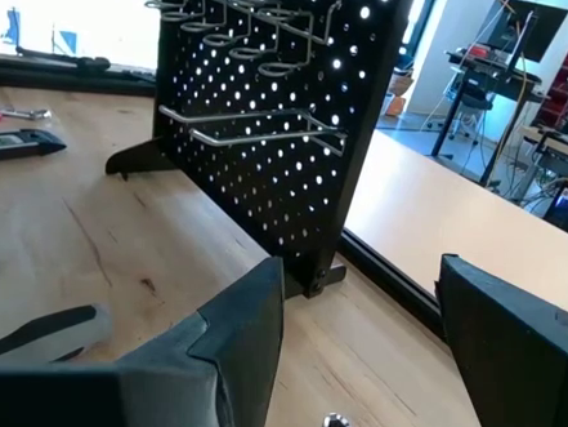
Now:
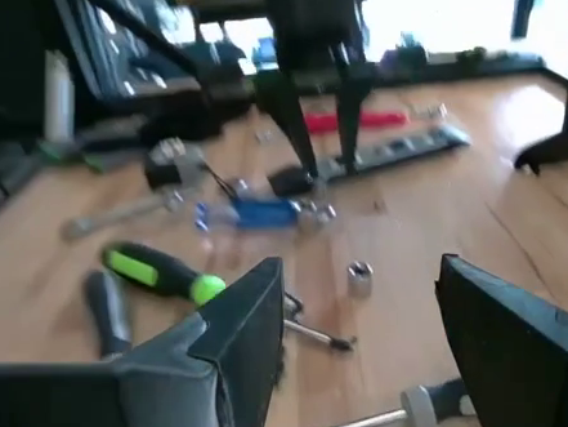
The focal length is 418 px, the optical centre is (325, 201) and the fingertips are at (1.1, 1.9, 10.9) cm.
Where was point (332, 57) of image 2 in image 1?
out of view
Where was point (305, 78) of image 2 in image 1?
out of view
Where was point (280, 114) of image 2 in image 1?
out of view
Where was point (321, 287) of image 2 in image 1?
out of view
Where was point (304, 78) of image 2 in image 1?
out of view
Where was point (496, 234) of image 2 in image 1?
[69, 228]
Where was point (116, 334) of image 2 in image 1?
out of view
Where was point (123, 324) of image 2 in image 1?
out of view
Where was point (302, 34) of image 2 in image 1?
out of view
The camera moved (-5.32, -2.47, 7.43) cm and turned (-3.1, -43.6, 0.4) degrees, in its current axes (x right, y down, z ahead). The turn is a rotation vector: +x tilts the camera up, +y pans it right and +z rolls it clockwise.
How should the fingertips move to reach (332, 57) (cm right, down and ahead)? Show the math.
In image 1: out of view, so can't triangulate
Depth by eye ≈ 32.4 cm
Right of the camera = (x - centre x) * depth / focal length = (332 - 325) * 32.4 / 418 = 0.5 cm
Down from the camera = (y - centre y) * depth / focal length = (57 - 201) * 32.4 / 418 = -11.2 cm
From the fingertips = (right, down, depth) - fingertips = (0.5, -11.2, 32.4) - (1.1, 1.9, 10.9) = (-0.6, -13.1, 21.5) cm
Between the fingers? no
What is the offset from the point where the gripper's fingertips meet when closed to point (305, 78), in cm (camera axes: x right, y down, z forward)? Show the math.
In image 1: out of view, so can't triangulate
Depth by eye ≈ 32.9 cm
Right of the camera = (x - centre x) * depth / focal length = (305 - 325) * 32.9 / 418 = -1.6 cm
Down from the camera = (y - centre y) * depth / focal length = (78 - 201) * 32.9 / 418 = -9.7 cm
From the fingertips = (right, down, depth) - fingertips = (-1.6, -9.7, 32.9) - (1.1, 1.9, 10.9) = (-2.7, -11.6, 22.0) cm
Between the fingers? no
